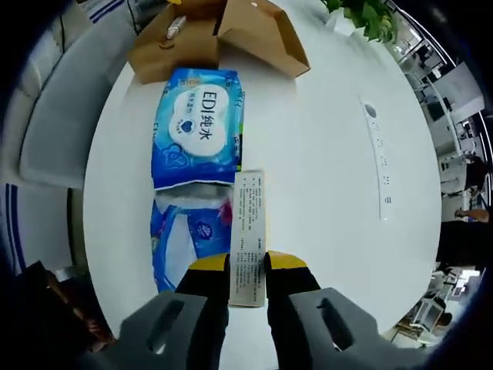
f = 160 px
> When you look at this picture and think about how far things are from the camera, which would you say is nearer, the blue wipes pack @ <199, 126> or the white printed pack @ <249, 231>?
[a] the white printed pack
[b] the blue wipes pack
[a] the white printed pack
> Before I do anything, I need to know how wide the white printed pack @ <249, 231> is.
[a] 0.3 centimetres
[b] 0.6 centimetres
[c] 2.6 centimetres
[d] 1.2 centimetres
[c] 2.6 centimetres
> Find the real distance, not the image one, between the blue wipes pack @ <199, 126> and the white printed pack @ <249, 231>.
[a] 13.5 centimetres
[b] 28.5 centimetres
[a] 13.5 centimetres
